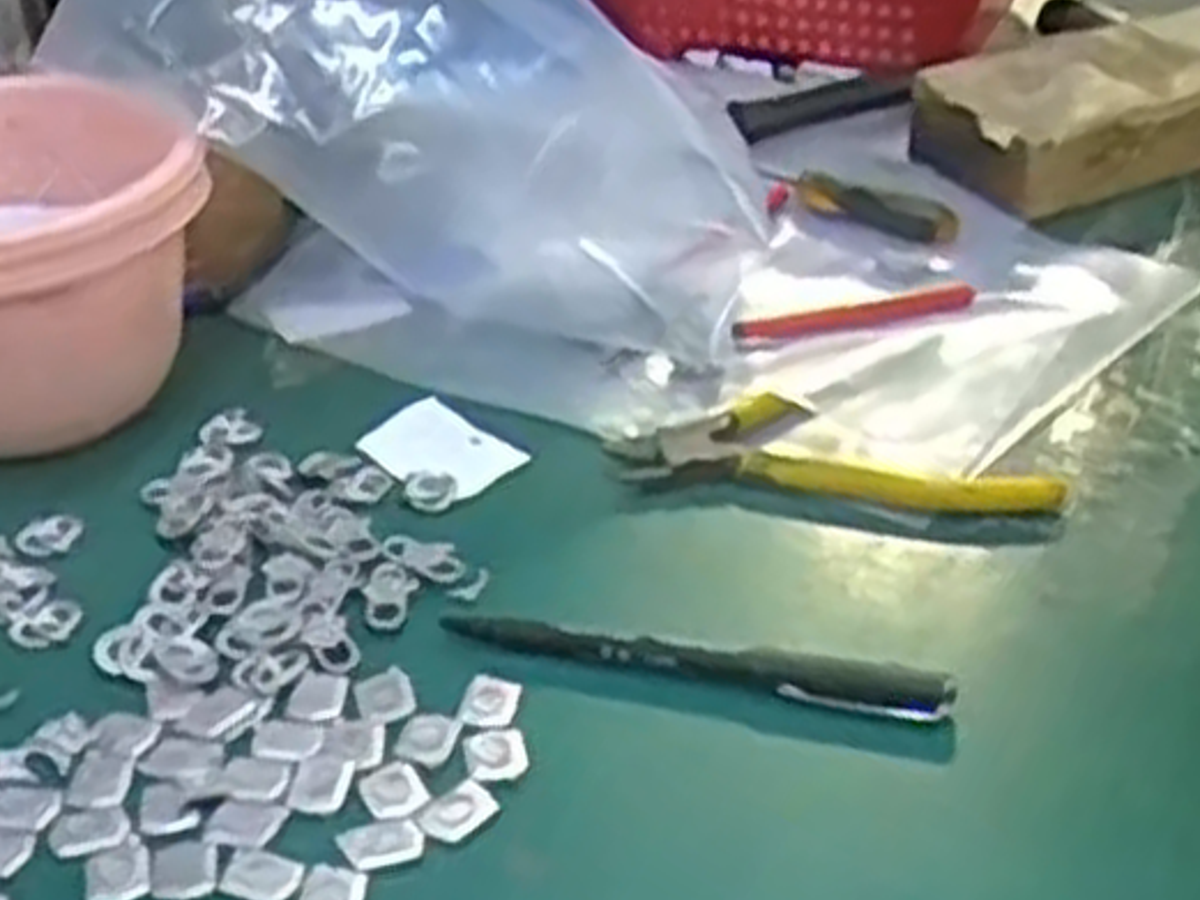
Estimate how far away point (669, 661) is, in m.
0.508
